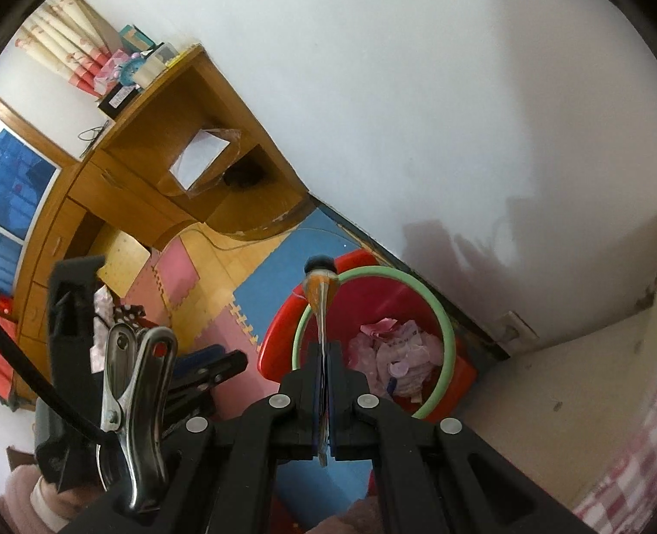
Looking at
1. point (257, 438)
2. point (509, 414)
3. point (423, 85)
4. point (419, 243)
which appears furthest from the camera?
point (419, 243)

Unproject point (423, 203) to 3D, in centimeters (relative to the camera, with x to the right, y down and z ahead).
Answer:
(15.2, -10.3, 39.9)

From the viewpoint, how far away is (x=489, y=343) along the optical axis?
0.610 metres

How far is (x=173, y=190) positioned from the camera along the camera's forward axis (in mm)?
841

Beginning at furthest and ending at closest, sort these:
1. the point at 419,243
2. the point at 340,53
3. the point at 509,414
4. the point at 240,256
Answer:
the point at 240,256, the point at 419,243, the point at 509,414, the point at 340,53

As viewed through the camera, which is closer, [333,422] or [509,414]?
[333,422]

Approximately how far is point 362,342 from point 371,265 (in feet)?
0.567

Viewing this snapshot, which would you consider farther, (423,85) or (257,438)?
(423,85)

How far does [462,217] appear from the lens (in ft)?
1.104

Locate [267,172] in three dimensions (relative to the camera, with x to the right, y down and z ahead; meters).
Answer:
(-0.264, -0.414, 1.093)

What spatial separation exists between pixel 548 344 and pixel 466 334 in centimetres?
32.0

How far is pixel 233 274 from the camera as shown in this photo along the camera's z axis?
114.7cm

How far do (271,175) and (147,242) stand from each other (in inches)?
37.23

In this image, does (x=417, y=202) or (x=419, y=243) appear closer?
(x=417, y=202)

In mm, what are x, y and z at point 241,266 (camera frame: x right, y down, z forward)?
(-389, -5, 1147)

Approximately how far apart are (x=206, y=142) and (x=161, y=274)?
933mm

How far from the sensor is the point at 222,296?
3.693 feet

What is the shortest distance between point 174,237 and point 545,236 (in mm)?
1729

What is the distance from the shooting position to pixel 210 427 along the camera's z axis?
6.3cm

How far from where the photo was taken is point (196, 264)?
4.184 feet

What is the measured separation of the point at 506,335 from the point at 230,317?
1.003 metres

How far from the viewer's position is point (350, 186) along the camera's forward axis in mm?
605

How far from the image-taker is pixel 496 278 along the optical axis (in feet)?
1.223
